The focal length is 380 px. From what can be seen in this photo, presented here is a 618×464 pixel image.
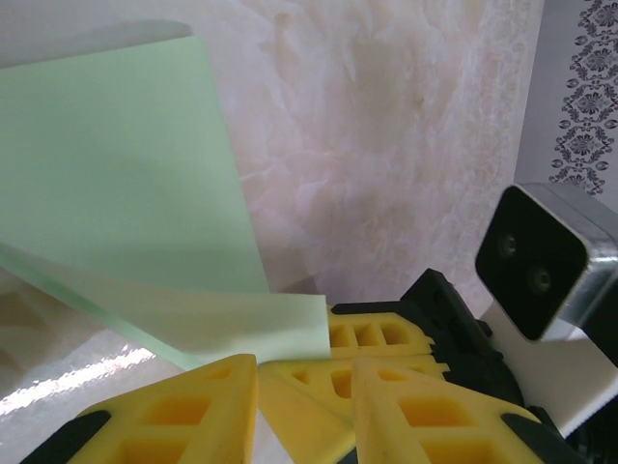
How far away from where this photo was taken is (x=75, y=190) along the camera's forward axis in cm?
8.8

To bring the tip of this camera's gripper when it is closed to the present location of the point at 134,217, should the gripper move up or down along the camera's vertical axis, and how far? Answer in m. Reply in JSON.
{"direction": "up", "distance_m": 0.039}

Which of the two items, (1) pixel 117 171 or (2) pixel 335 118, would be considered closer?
(1) pixel 117 171

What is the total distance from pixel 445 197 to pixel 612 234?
221 millimetres

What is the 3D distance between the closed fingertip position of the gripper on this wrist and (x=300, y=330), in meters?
0.027

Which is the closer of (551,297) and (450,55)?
(551,297)

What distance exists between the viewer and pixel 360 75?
18.1 centimetres

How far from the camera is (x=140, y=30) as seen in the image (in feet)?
0.317

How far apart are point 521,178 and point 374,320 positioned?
1.889 feet

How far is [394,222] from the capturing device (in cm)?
24.1

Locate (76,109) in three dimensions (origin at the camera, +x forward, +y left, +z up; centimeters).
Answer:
(8.7, 5.2, 2.9)

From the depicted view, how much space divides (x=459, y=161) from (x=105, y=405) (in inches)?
12.66

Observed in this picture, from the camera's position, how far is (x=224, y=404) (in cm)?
6.7

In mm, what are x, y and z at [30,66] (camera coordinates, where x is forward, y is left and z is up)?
(80, 58, 36)

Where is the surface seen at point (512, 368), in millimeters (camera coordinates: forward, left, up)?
(142, -79, -50)

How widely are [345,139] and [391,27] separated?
0.069 m

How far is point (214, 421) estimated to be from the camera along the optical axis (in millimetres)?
62

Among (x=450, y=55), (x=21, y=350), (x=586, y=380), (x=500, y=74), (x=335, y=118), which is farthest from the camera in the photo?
(x=500, y=74)

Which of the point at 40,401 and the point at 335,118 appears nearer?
the point at 40,401

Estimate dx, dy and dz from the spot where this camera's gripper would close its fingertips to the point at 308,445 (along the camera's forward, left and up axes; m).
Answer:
(0.012, -0.001, -0.025)

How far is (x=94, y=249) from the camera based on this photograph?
0.311ft

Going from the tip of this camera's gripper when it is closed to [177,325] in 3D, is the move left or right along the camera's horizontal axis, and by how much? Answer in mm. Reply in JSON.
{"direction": "left", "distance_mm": 37}

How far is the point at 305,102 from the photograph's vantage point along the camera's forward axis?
0.153 m

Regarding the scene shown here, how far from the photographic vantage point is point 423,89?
24.0 cm

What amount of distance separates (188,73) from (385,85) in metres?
0.125

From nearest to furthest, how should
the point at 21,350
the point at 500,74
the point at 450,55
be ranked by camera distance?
the point at 21,350 → the point at 450,55 → the point at 500,74

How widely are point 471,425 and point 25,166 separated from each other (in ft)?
0.329
